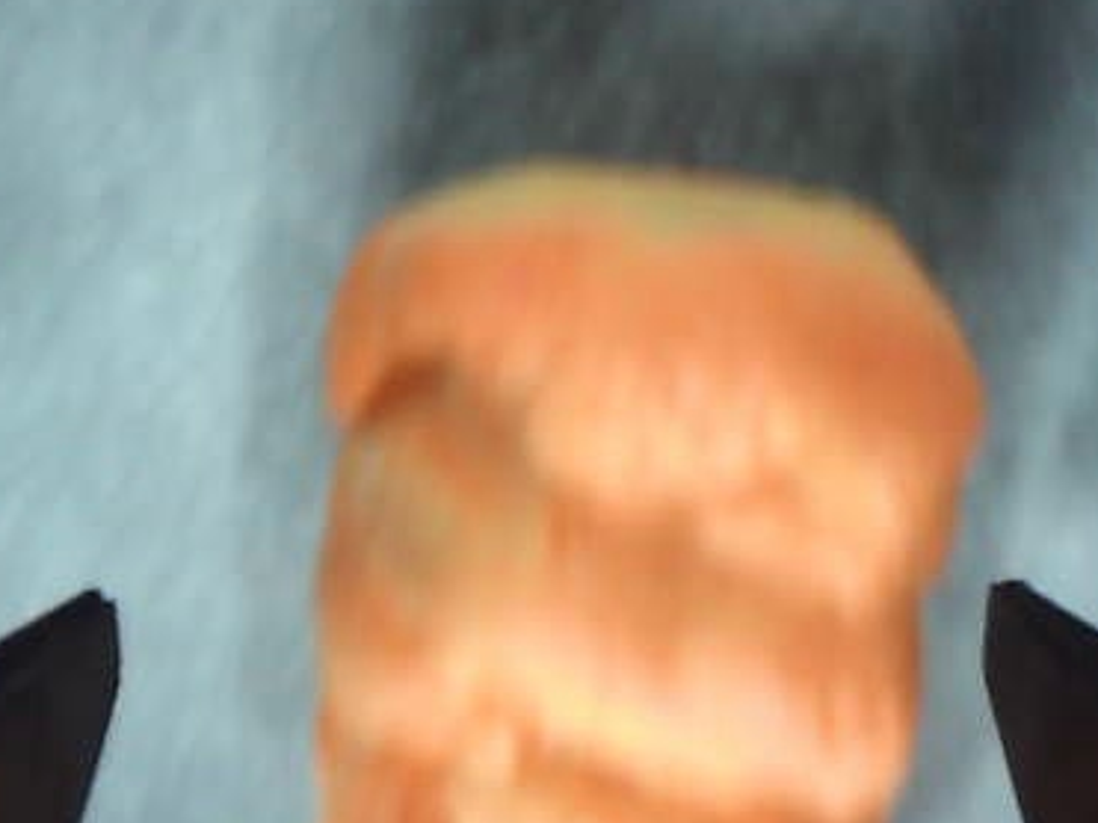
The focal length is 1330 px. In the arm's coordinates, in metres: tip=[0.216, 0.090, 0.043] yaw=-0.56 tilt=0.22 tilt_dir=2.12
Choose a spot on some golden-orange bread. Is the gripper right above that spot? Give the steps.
Golden-orange bread: pixel (661, 415)
Where the gripper would land: (561, 630)
Error right in the picture ≈ 0.009 m
Error up in the picture ≈ 0.027 m
Picture right, in the arm's axes = (cos(yaw), sin(yaw)) = (cos(-0.56), sin(-0.56)) = (0.847, -0.531)
Picture up, in the arm's axes = (-sin(yaw), cos(yaw)) = (0.531, 0.847)
Move = error right × picture right + error up × picture up = 0.009 × (0.847, -0.531) + 0.027 × (0.531, 0.847) = (0.022, 0.018) m
New position = tip + move = (0.216, 0.090) + (0.022, 0.018) = (0.238, 0.108) m
Length of the move = √(0.022² + 0.018²) = 0.028 m
Lined up (within 0.02 m)? 0.028 ≥ 0.02, so no
